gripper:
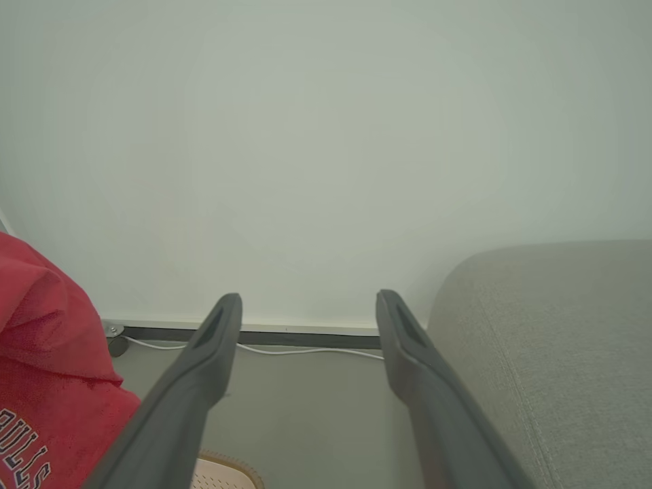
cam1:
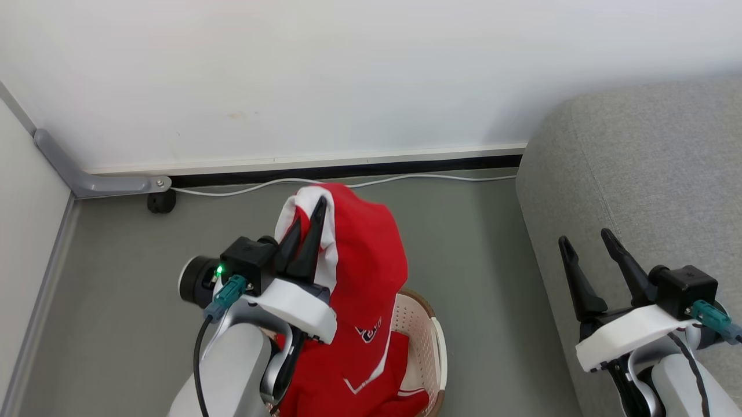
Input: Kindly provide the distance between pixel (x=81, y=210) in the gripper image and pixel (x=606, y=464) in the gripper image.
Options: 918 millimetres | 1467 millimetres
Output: 918 millimetres
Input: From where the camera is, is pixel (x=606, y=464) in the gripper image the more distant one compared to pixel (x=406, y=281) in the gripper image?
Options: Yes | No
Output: No
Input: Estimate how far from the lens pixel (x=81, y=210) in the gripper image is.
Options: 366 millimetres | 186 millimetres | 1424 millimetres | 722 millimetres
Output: 722 millimetres
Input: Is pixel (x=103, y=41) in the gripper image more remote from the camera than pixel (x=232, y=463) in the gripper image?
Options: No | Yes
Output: Yes
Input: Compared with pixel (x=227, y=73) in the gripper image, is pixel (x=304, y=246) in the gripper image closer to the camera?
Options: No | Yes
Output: No
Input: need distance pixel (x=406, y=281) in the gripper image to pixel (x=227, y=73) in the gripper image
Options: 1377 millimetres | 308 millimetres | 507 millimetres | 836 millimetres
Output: 507 millimetres
